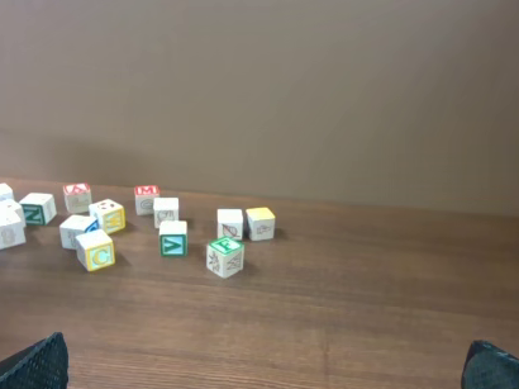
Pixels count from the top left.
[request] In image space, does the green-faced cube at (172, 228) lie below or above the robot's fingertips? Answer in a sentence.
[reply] The green-faced cube at (172, 228) appears above the robot's fingertips in the picture.
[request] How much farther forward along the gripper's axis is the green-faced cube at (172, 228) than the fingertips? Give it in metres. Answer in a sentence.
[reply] Projected onto the approach axis, the distance from the fingertips to the green-faced cube at (172, 228) comes to 0.346 m.
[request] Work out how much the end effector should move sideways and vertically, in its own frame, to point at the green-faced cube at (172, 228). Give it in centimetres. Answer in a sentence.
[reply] In the gripper's own frame, pointing the fingers straight at the green-faced cube at (172, 228) calls for a shift of 10.8 cm to the left and 14.4 cm down.
